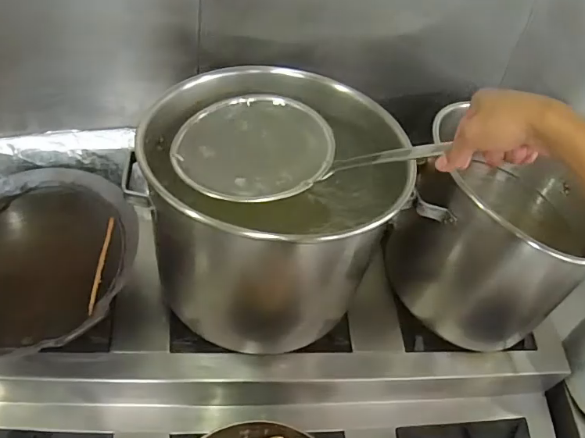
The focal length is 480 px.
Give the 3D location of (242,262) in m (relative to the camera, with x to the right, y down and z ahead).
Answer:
(-0.067, 0.058, 0.650)

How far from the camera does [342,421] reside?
0.87 m

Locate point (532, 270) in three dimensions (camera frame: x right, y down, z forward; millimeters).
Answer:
(389, 65, 712)

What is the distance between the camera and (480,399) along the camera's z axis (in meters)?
0.86

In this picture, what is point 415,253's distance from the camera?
0.82 meters

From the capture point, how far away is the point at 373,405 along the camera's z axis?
0.87m

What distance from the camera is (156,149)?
0.68m

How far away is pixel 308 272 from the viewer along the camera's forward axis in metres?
0.66

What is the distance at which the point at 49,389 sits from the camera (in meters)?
0.77

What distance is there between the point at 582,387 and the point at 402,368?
395 millimetres

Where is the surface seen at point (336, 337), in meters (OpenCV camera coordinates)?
(0.075, 0.198, 0.787)

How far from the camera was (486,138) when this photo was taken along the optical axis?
1.297 ft

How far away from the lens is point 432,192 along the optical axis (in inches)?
41.19
